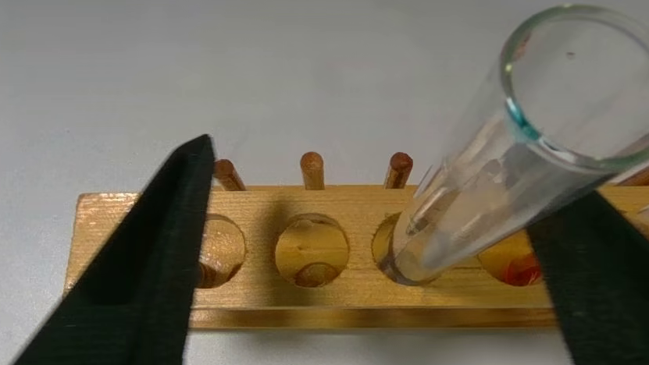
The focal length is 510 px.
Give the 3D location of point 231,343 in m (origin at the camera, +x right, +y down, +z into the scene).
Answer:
(-0.041, 0.072, 0.226)

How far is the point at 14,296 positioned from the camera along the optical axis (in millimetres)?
238

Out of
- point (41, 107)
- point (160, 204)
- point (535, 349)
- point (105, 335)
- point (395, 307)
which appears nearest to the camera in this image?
point (105, 335)

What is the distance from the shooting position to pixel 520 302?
0.142 meters

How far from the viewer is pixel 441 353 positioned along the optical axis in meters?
0.221

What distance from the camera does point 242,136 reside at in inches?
10.41

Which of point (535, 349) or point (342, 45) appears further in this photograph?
point (342, 45)

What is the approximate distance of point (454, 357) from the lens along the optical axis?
0.724ft

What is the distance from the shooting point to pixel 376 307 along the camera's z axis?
146mm

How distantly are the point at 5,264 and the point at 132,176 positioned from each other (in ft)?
0.238

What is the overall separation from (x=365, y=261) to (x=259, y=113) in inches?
5.67

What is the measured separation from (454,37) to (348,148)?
0.092m

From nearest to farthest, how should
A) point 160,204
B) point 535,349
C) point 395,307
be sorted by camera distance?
point 160,204 → point 395,307 → point 535,349

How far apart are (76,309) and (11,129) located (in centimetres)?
24.1

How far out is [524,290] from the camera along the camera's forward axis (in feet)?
0.469

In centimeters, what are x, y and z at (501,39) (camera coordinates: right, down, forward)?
(10.0, -8.1, 28.1)

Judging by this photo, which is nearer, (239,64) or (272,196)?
(272,196)

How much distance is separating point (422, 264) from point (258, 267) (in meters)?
0.051

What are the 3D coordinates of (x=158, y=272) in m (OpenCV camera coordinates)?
(-0.027, 0.015, 0.082)

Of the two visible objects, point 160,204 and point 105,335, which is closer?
point 105,335

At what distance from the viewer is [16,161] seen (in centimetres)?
26.4

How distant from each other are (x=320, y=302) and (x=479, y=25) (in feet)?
0.684

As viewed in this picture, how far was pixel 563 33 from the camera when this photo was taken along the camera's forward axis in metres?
0.060
